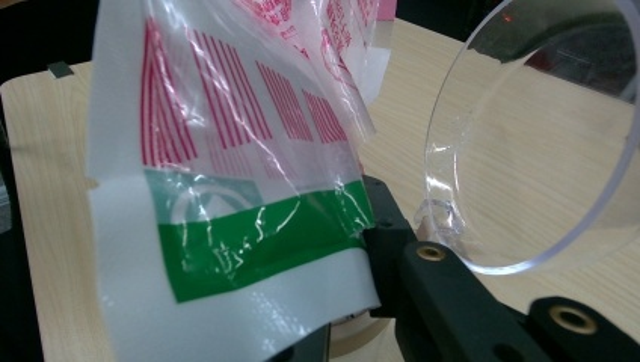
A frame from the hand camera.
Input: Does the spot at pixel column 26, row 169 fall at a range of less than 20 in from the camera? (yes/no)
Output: Yes
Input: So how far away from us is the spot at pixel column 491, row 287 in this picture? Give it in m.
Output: 0.217 m
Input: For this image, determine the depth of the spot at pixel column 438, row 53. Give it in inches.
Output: 19.5 in
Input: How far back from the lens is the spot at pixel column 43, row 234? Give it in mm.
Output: 242 mm
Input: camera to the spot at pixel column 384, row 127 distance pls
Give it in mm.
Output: 349 mm
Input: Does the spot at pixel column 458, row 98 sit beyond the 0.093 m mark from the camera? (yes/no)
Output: Yes
